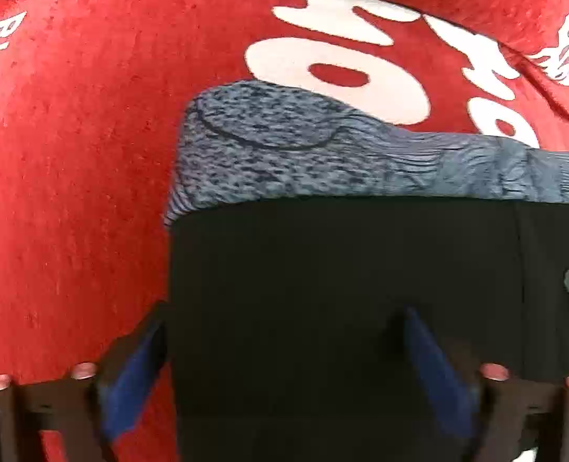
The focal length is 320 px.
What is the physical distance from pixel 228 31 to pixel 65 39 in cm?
10.7

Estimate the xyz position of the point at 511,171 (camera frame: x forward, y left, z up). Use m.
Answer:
(0.139, -0.119, 0.030)

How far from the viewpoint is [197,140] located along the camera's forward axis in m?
0.09

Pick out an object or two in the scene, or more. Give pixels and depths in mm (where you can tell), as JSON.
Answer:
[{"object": "grey speckled band", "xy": [286, 152]}, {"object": "red blanket", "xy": [49, 173], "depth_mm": 128}, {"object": "pants", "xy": [370, 278]}]

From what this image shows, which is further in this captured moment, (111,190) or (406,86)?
(406,86)

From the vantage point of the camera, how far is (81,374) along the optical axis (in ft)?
0.24

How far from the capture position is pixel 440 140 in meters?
0.11

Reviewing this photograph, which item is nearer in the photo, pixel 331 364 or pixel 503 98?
pixel 331 364

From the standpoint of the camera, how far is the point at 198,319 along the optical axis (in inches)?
3.36

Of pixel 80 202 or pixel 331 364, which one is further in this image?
pixel 80 202

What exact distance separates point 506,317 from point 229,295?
0.13m

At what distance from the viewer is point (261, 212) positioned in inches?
3.48

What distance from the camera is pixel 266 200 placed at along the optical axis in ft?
0.29

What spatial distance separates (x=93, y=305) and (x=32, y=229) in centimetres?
4.9

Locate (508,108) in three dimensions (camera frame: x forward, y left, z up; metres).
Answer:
(0.270, -0.239, 0.127)

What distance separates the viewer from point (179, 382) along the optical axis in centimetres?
8.2

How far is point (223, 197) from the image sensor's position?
81 mm

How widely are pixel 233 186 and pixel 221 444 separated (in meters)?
0.07
